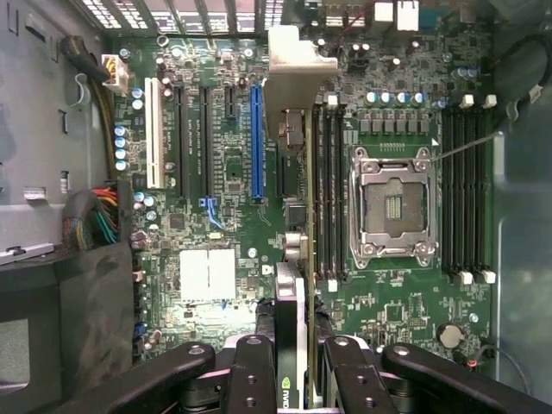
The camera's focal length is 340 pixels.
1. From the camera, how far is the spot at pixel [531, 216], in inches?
10.2 in
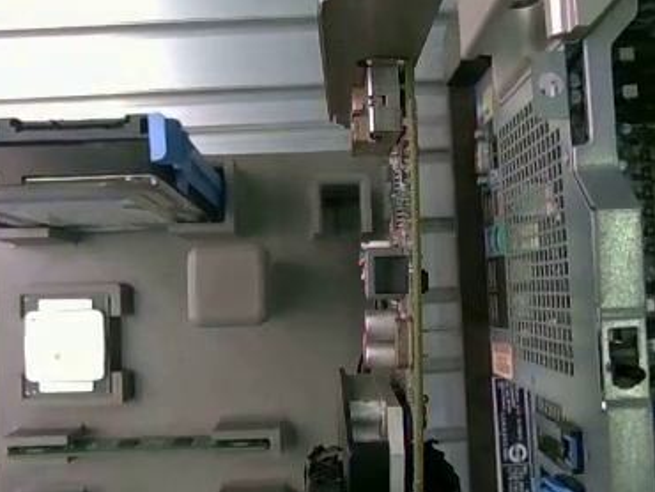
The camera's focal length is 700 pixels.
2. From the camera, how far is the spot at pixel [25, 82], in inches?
16.0 in
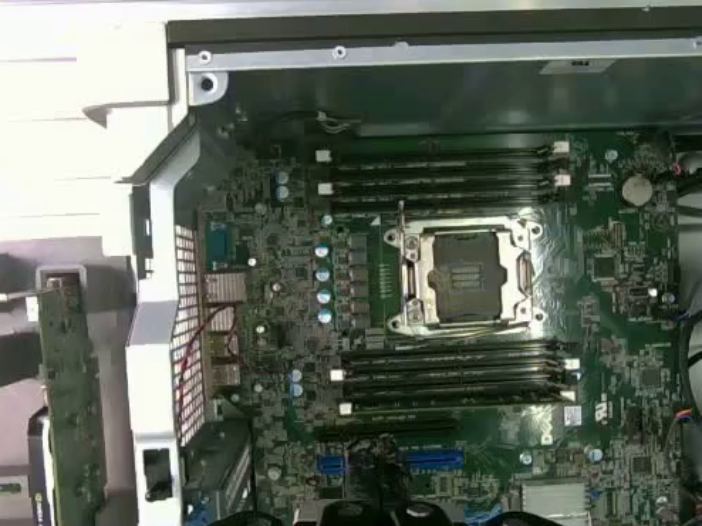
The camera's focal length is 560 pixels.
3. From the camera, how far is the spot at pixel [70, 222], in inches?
14.7 in
